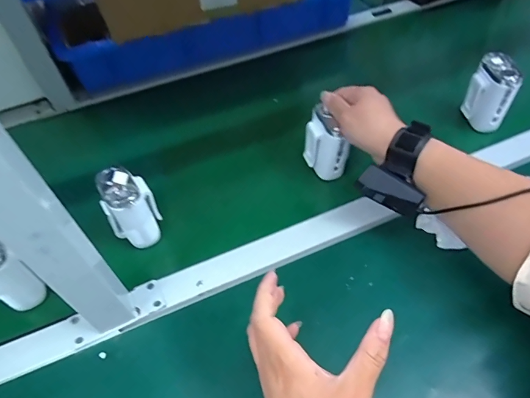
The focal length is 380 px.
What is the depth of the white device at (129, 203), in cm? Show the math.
Endpoints: (110, 167), (149, 246)
Physical span: about 10.5 cm
Apparent span = sqrt((149 - 110)^2 + (246 - 167)^2) = 88 px
Distance = focal length * physical span / apparent span = 380 * 10.5 / 88 = 45.3 cm
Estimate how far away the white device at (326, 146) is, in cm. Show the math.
Endpoints: (319, 102), (330, 180)
Physical span: about 10.4 cm
Apparent span = sqrt((330 - 319)^2 + (180 - 102)^2) = 79 px
Distance = focal length * physical span / apparent span = 380 * 10.4 / 79 = 50.0 cm
